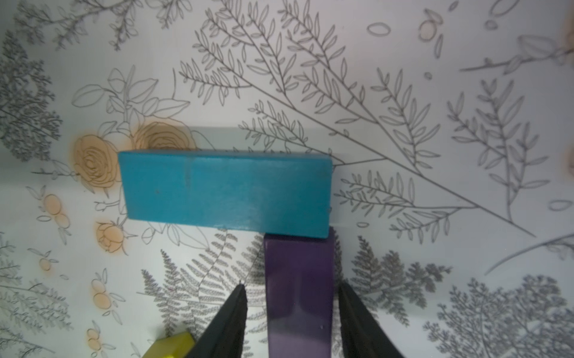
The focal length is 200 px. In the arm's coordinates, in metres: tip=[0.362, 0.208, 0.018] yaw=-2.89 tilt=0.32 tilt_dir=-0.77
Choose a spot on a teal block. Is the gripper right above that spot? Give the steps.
Teal block: pixel (224, 192)
Spot straight below the gripper: (290, 294)
Offset right in the picture ≈ -0.026 m
Offset up in the picture ≈ 0.048 m
Picture right, in the arm's axes = (cos(yaw), sin(yaw)) = (cos(-2.89), sin(-2.89)) = (-0.969, -0.249)
Picture up, in the arm's axes = (-sin(yaw), cos(yaw)) = (0.249, -0.969)
Move = offset right × picture right + offset up × picture up = -0.026 × (-0.969, -0.249) + 0.048 × (0.249, -0.969) = (0.037, -0.040) m
Target = tip + move = (0.362, 0.208) + (0.037, -0.040) = (0.399, 0.168) m
Length of the move = √(0.037² + (-0.040)²) = 0.054 m
Lined up (within 0.02 m)? 0.054 ≥ 0.02, so no
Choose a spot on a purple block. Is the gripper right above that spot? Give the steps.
Purple block: pixel (299, 273)
Spot straight below the gripper: (290, 294)
Offset right in the picture ≈ 0.005 m
Offset up in the picture ≈ 0.018 m
Picture right, in the arm's axes = (cos(yaw), sin(yaw)) = (cos(-2.89), sin(-2.89)) = (-0.969, -0.249)
Picture up, in the arm's axes = (-sin(yaw), cos(yaw)) = (0.249, -0.969)
Move = offset right × picture right + offset up × picture up = 0.005 × (-0.969, -0.249) + 0.018 × (0.249, -0.969) = (0.000, -0.019) m
Target = tip + move = (0.362, 0.208) + (0.000, -0.019) = (0.362, 0.189) m
Length of the move = √(0.000² + (-0.019)²) = 0.019 m
Lined up (within 0.02 m)? 0.019 < 0.02, so yes
